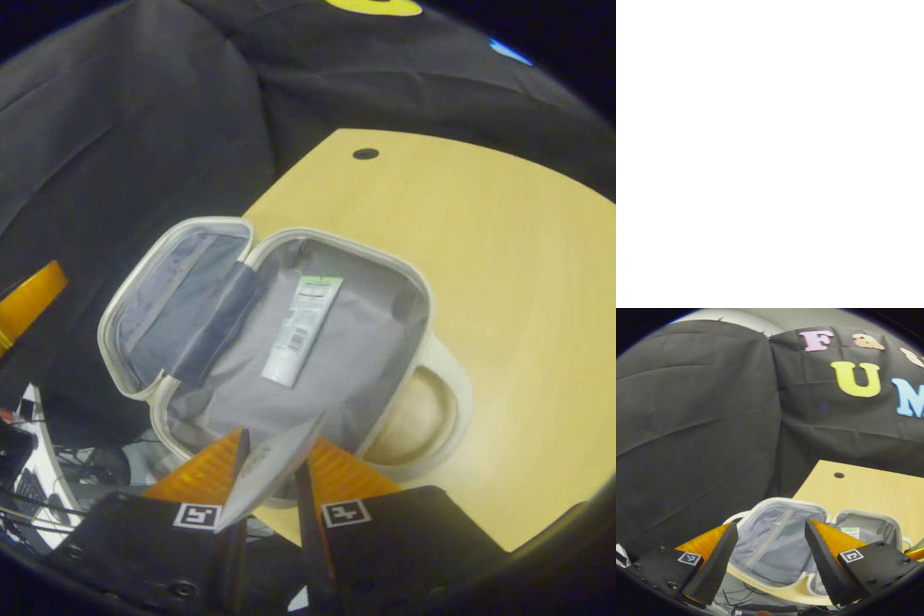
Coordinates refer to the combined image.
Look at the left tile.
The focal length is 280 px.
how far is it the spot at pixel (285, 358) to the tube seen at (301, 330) around 3.9 cm
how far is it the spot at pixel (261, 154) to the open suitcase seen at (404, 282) around 75.5 cm
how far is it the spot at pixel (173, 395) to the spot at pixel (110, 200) around 54.1 cm
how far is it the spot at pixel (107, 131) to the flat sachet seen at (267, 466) around 72.1 cm
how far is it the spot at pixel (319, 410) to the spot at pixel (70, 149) around 70.7 cm
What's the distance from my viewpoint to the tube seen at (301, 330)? around 29.0 cm
